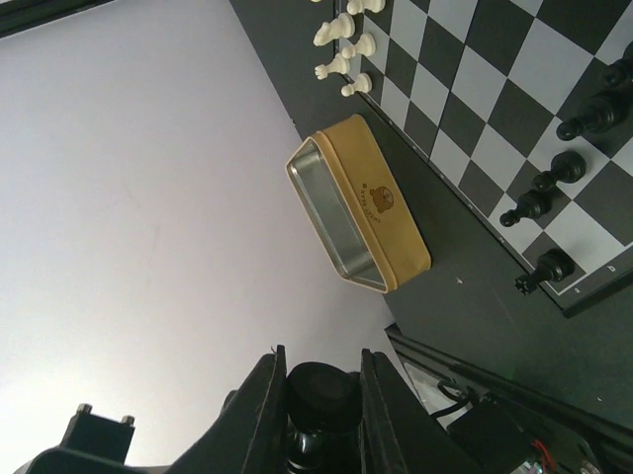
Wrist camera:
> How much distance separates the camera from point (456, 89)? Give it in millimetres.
Around 231 millimetres.
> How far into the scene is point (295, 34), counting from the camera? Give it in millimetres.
Around 438 millimetres.
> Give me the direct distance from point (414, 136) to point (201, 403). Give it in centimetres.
Around 54.5 centimetres.
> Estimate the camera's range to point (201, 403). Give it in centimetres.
Around 62.6 centimetres.
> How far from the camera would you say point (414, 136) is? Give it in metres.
Around 0.296 metres.
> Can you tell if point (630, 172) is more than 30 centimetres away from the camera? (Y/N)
N.
